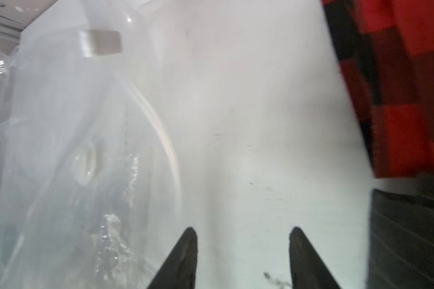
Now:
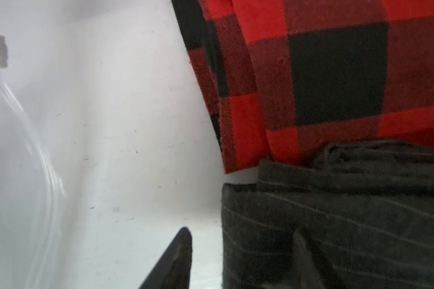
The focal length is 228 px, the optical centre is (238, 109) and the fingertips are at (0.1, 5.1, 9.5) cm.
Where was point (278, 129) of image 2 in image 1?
out of view
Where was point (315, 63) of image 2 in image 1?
out of view
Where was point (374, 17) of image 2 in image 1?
out of view
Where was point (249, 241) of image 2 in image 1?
[405, 251]
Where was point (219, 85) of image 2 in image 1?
[373, 93]
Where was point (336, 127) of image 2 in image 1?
out of view
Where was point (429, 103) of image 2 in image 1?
out of view
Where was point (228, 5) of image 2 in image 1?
[389, 18]
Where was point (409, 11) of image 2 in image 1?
out of view
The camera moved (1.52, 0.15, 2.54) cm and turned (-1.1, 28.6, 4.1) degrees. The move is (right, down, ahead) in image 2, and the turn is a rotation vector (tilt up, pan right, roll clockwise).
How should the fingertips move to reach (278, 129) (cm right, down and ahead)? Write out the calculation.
In image 1: out of view, so can't triangulate
Depth by eye ≈ 10.2 cm
Right of the camera = (x − centre x) × depth ÷ focal length = (278 − 238) × 10.2 ÷ 228 = 1.8 cm
Down from the camera = (y − centre y) × depth ÷ focal length = (129 − 109) × 10.2 ÷ 228 = 0.9 cm
Offset = (right, down, depth) − fingertips = (1.8, 0.9, 10.2) − (0.1, 5.1, 9.5) = (1.7, -4.2, 0.7) cm
Between the fingers? no
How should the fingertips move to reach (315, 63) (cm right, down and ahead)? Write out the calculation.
In image 1: out of view, so can't triangulate
Depth by eye ≈ 9.7 cm
Right of the camera ≈ 3.3 cm
Down from the camera ≈ -1.8 cm
Offset = (right, down, depth) − fingertips = (3.3, -1.8, 9.7) − (0.1, 5.1, 9.5) = (3.2, -6.9, 0.2) cm
Between the fingers? no
